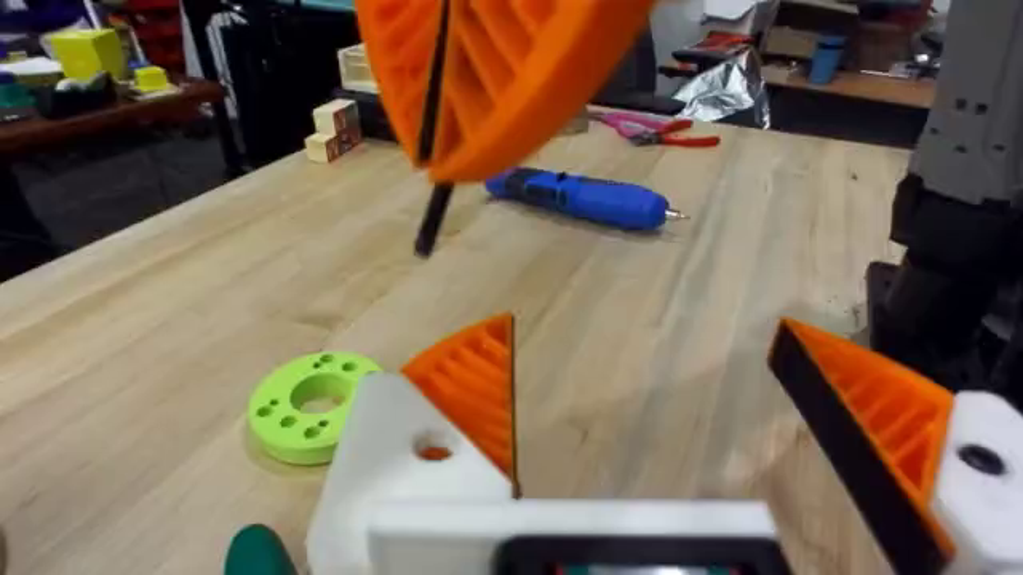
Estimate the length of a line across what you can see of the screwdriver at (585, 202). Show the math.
Physical span: about 4.2 cm
Endpoints: (583, 217), (590, 178)
Apparent span = sqrt((590 - 583)^2 + (217 - 178)^2) = 40 px
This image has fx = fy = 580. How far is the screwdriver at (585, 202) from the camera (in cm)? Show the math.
Distance = focal length * physical span / apparent span = 580 * 4.2 / 40 = 60.9 cm
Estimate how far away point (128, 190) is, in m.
2.511
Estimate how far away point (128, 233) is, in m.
0.595
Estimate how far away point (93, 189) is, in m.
2.525
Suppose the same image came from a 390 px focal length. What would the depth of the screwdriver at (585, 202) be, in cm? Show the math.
Distance = focal length * physical span / apparent span = 390 * 4.2 / 40 = 41.0 cm
